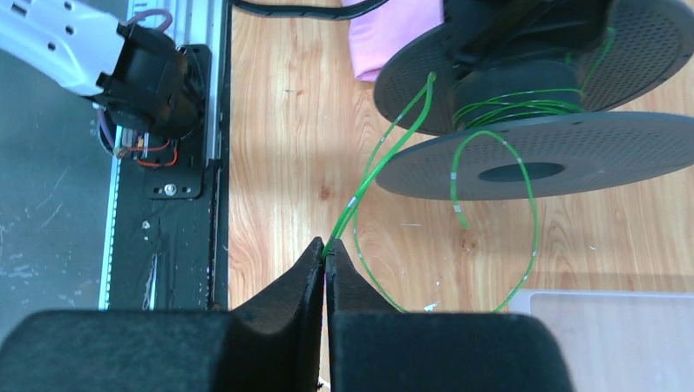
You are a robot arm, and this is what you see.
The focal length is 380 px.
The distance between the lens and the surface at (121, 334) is 3.2 cm.
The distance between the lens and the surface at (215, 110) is 46.6 cm.
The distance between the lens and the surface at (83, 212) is 44.9 cm.
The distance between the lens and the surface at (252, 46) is 48.2 cm.
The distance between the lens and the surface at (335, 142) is 45.2 cm.
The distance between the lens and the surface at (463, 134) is 18.5 cm.
